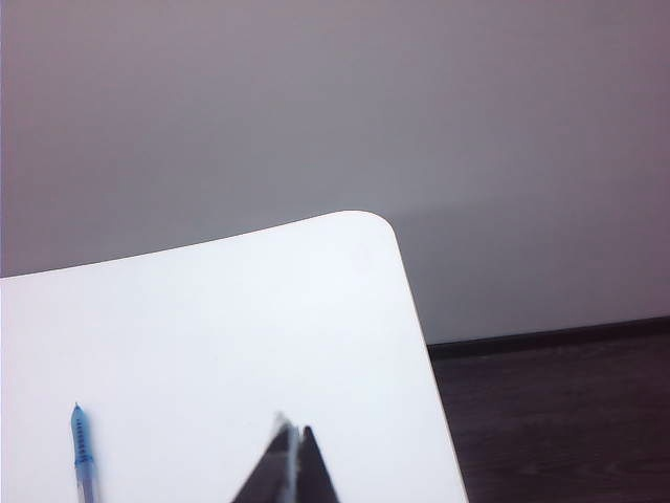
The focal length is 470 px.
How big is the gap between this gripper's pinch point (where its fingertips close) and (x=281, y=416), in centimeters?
24.1

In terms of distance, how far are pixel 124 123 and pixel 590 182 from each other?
0.813 metres

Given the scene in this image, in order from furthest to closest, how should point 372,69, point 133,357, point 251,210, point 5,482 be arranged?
point 251,210 → point 372,69 → point 133,357 → point 5,482

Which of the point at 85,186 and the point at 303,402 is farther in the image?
the point at 85,186

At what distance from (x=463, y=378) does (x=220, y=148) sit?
79.9 cm

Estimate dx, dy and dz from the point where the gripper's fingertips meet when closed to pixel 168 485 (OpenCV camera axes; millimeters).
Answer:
(-96, 105, 194)

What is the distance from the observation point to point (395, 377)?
1.108 ft

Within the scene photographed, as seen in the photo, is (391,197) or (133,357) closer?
(133,357)

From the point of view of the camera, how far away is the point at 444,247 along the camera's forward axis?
0.952 m

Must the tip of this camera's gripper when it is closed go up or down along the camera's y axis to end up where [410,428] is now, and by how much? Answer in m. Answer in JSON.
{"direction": "down", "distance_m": 0.077}

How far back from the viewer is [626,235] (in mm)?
946

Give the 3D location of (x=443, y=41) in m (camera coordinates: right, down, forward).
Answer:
(0.152, -0.310, 0.712)

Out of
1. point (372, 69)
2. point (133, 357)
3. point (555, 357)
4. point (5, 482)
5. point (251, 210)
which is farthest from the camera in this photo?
point (555, 357)

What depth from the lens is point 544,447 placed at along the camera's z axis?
103.7cm

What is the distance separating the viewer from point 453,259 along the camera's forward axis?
3.182 ft

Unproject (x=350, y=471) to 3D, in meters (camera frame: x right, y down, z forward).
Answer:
(0.006, 0.133, 0.288)

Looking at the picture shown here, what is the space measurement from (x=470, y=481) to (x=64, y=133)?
1.016 meters

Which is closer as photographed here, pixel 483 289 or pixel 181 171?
pixel 181 171

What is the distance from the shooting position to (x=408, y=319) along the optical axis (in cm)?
38.0

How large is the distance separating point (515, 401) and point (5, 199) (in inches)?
44.67

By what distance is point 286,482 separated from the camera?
8.5 cm

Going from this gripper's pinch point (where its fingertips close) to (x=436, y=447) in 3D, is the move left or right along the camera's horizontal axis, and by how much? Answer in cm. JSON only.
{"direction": "right", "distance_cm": 6.8}

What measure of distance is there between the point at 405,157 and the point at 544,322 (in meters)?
0.552

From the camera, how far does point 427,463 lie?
28.8 cm

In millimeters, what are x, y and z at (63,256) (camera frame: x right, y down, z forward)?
(-541, 12, 933)

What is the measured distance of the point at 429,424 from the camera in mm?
308

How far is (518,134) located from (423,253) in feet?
0.935
